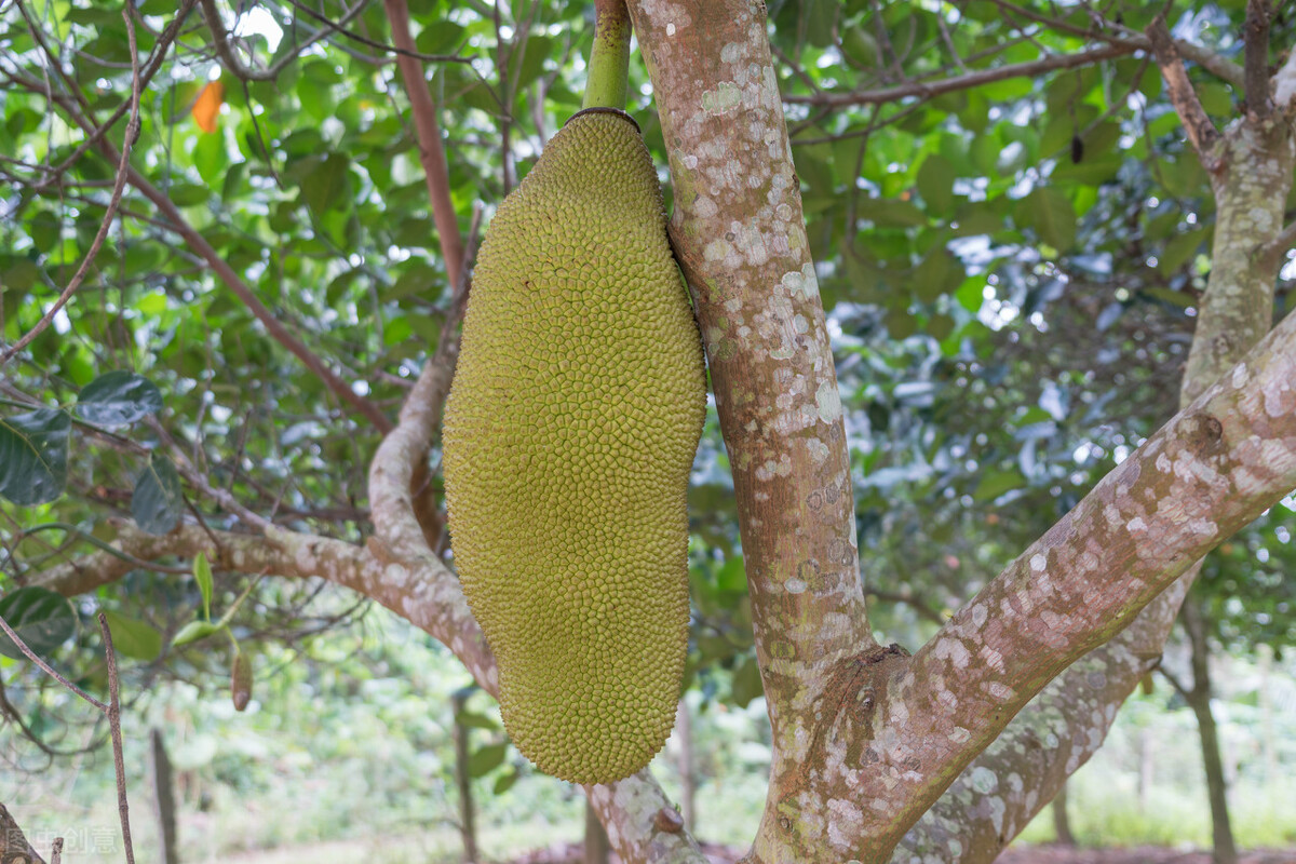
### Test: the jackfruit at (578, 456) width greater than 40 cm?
no

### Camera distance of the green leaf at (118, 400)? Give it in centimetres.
125.0 cm

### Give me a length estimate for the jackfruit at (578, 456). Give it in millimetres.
561 mm

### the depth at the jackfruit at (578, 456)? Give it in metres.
1.014 m

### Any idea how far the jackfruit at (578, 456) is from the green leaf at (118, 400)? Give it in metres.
0.540 m

